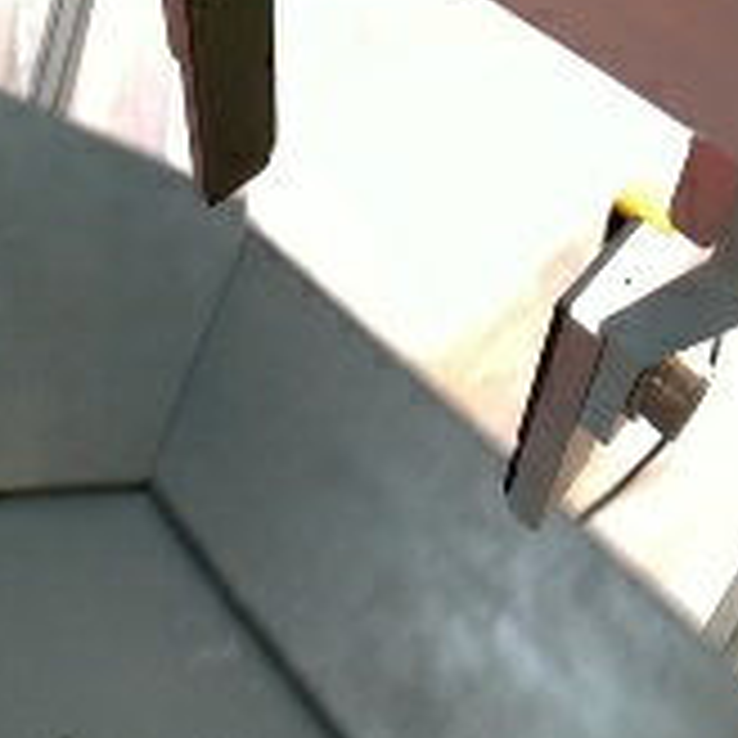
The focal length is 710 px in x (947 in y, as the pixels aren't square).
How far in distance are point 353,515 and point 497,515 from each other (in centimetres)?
10.4

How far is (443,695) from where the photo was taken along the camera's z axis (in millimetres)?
443

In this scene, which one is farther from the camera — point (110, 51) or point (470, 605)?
point (110, 51)

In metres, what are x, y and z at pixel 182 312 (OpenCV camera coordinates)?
(-0.156, -0.035, 0.585)

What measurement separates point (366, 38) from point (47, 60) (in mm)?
482

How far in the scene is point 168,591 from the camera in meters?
0.46

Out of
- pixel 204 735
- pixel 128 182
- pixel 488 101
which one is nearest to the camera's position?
pixel 204 735

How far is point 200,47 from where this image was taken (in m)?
0.13

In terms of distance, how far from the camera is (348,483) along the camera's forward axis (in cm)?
52.5

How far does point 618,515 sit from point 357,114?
0.39 m

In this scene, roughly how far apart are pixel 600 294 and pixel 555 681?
37.8cm

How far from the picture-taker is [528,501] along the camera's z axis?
13.6 cm

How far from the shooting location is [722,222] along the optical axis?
0.316 feet

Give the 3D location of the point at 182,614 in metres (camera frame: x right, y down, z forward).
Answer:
(-0.123, 0.122, 0.452)

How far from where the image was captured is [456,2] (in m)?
0.70

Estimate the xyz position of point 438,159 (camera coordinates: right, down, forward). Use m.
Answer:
(0.066, -0.149, 0.694)

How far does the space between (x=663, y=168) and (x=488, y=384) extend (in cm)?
19.2

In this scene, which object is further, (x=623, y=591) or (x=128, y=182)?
(x=128, y=182)

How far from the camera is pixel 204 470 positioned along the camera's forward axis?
535 mm

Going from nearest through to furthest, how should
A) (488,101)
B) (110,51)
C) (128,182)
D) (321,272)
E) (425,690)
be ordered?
(425,690), (128,182), (488,101), (321,272), (110,51)

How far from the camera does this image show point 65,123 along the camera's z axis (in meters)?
0.51

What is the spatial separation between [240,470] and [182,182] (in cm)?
20.0

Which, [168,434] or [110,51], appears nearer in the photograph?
[168,434]
